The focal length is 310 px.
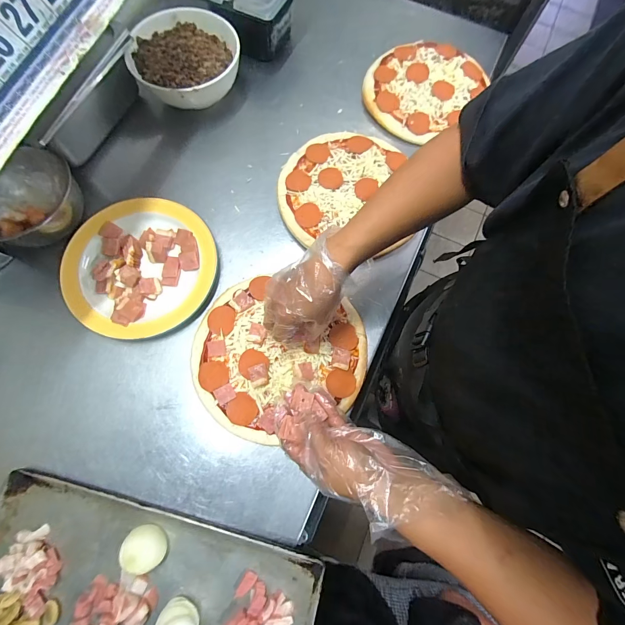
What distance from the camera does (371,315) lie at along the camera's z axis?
52.7 cm

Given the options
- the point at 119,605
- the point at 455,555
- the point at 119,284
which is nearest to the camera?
the point at 455,555

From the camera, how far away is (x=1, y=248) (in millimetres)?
526

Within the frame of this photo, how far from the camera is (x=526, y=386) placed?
0.220m

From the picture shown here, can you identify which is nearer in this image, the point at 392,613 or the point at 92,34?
the point at 92,34

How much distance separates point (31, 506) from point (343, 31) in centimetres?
103.9

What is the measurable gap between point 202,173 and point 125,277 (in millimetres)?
236

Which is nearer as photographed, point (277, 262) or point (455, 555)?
point (455, 555)

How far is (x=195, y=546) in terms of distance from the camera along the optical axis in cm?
42.3

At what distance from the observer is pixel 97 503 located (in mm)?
437

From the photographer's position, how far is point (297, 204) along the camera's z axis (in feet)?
1.806

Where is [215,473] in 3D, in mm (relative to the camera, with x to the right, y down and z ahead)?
(-141, 234, 455)

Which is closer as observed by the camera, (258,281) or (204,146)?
(258,281)

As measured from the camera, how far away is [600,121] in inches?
8.08

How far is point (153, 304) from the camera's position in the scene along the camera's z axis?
1.670 ft

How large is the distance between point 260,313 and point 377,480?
28.7cm

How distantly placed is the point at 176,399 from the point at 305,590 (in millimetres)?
312

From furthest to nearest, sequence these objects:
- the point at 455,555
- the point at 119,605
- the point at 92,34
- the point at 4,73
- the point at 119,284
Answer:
the point at 119,284, the point at 119,605, the point at 92,34, the point at 4,73, the point at 455,555

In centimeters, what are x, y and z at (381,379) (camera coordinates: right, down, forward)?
(11.8, 11.4, 53.5)

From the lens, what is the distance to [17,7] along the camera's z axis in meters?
0.311

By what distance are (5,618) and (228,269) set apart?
1.779 feet

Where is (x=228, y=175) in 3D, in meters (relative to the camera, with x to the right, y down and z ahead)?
(-0.156, -0.257, 0.587)

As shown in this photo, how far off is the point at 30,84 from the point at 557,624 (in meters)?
0.685
